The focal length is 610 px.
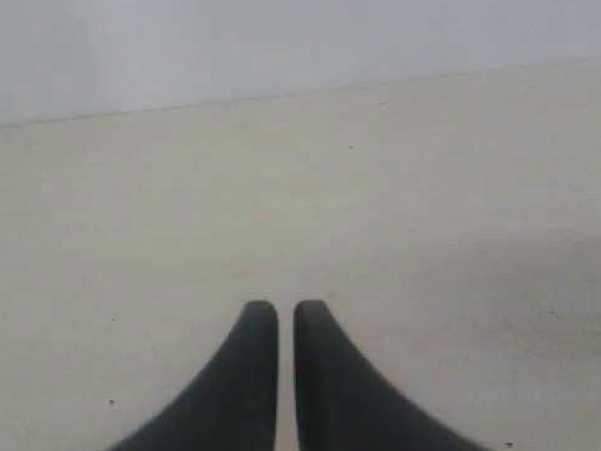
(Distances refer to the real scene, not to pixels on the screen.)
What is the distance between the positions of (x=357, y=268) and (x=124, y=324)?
15.8 centimetres

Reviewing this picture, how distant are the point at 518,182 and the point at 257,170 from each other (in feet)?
0.716

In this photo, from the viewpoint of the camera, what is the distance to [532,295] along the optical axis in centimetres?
38.3

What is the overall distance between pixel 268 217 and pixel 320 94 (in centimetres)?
23.3

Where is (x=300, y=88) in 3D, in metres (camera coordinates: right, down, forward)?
(0.000, -0.149, 0.656)

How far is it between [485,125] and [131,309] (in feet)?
1.174

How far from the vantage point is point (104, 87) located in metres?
0.642

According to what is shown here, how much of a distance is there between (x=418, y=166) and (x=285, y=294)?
0.611 ft

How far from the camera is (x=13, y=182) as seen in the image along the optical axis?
56.6cm

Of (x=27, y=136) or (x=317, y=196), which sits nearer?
(x=317, y=196)

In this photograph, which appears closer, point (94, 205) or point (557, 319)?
point (557, 319)

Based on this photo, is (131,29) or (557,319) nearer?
(557,319)

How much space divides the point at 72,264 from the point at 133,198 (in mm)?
89

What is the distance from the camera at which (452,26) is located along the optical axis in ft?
2.052

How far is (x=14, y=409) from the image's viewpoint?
0.347 meters

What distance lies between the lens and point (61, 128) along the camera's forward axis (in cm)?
65.4

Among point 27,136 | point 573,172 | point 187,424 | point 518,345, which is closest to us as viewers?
point 187,424

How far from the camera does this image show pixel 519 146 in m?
0.530

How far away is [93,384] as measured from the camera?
356mm

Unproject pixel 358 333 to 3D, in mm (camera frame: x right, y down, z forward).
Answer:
(35, 65, 369)

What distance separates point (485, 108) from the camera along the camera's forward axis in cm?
59.6

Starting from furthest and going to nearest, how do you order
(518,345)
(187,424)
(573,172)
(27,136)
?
(27,136)
(573,172)
(518,345)
(187,424)

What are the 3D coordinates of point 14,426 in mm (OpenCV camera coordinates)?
(-156, 110, 337)
